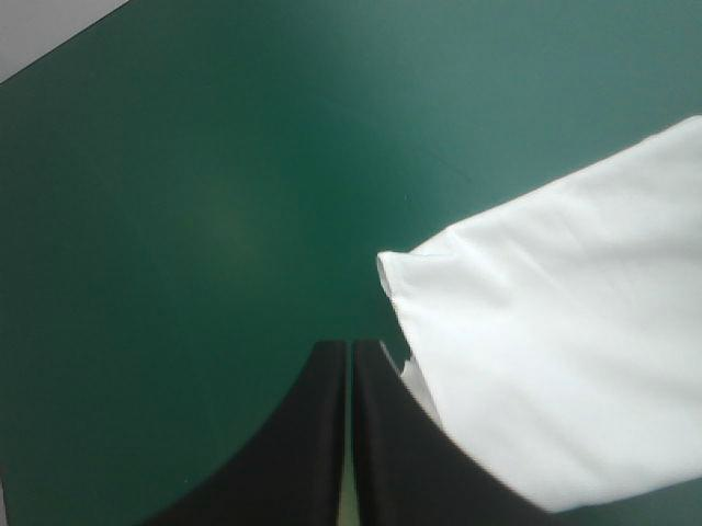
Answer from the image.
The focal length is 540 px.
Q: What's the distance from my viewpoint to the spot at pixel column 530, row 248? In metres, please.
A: ~0.340m.
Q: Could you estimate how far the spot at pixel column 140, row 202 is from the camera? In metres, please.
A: ~0.452m.
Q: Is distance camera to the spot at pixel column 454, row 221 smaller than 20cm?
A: Nope.
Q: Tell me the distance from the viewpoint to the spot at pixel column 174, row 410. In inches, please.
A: ~15.7in.
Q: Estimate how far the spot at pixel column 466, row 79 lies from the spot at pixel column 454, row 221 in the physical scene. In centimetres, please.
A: ~10.3cm.
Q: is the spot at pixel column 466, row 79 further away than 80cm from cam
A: Nope.
